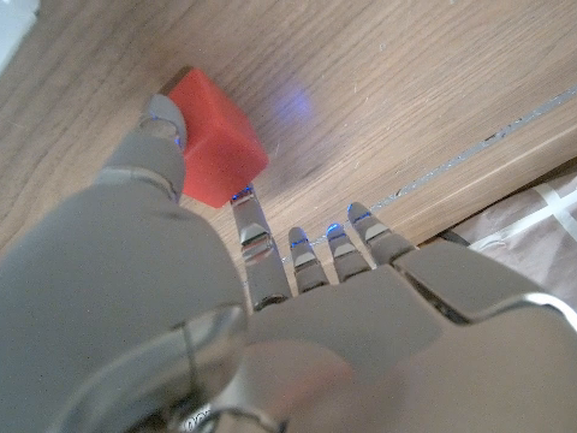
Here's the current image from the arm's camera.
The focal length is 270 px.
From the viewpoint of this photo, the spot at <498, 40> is 18.3 cm away.
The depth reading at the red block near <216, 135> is 12.0 cm.
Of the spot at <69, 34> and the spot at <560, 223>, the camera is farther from the spot at <560, 223>.
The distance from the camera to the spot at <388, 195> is 32.3 cm.
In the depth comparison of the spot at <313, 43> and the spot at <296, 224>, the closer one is the spot at <313, 43>.
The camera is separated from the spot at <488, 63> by 19.8 cm.
